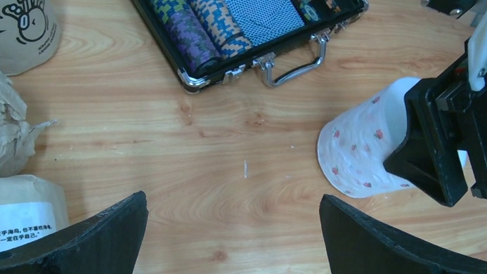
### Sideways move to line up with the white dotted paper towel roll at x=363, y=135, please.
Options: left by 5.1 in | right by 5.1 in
right by 5.1 in

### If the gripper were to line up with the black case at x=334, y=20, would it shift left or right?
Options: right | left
right

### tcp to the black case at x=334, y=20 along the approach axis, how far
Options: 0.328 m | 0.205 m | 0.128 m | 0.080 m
0.328 m

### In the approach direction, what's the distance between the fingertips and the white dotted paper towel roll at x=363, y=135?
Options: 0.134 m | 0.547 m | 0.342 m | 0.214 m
0.134 m

